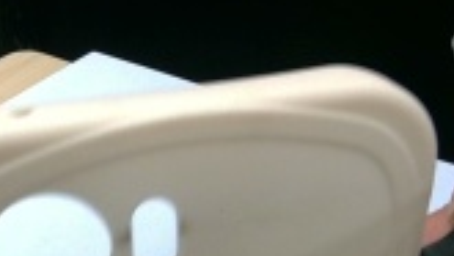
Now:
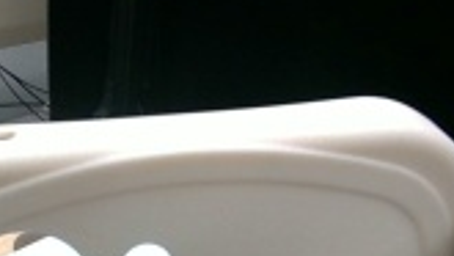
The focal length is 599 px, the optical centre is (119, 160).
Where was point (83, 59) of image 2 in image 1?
out of view
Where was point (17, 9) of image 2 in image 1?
out of view
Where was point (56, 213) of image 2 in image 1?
moved
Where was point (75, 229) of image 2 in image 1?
moved
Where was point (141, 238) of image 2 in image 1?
moved
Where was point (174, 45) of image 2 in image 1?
out of view
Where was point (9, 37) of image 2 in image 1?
out of view
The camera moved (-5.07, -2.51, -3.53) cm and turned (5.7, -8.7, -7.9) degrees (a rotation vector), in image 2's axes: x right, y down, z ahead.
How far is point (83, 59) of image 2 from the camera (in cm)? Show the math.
Match in image 1: out of view, so can't triangulate
Depth by eye ~ 153.2 cm
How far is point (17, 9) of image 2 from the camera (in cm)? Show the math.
Match in image 1: out of view, so can't triangulate
Depth by eye ~ 182.7 cm
